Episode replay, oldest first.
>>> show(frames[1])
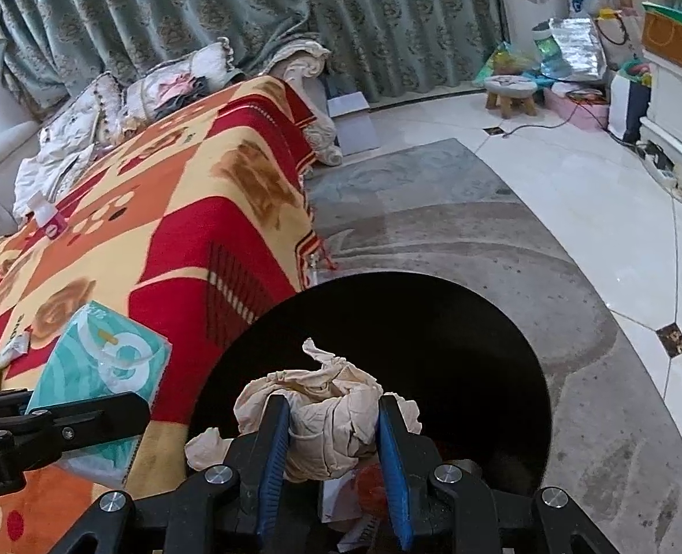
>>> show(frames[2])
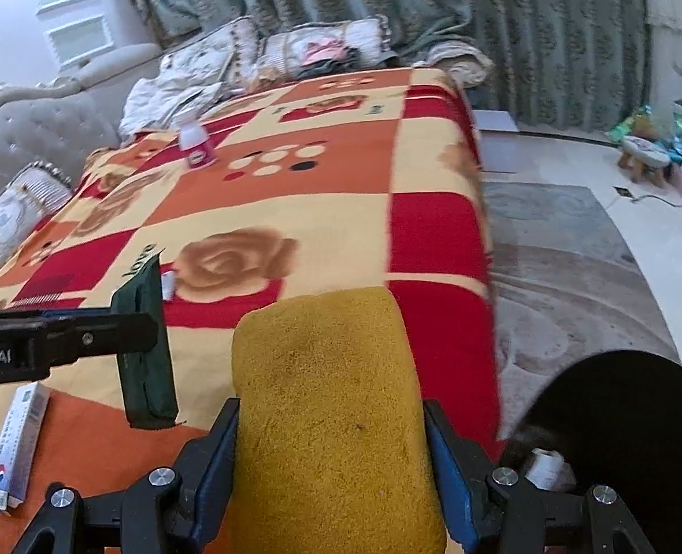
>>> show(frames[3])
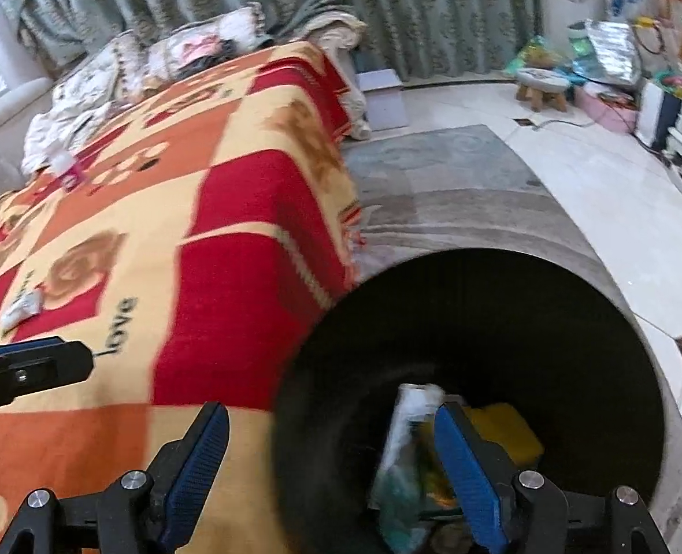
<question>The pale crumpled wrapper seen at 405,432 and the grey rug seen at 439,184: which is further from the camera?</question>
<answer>grey rug</answer>
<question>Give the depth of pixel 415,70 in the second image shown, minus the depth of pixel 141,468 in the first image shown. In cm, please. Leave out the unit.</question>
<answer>72.3</answer>
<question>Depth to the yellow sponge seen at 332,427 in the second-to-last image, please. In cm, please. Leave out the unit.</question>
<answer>9.4</answer>
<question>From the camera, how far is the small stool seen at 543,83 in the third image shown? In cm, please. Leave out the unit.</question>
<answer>125.7</answer>
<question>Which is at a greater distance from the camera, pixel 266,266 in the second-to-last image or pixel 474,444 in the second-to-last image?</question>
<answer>pixel 266,266 in the second-to-last image</answer>
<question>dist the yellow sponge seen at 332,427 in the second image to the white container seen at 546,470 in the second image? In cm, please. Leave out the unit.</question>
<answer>27.9</answer>
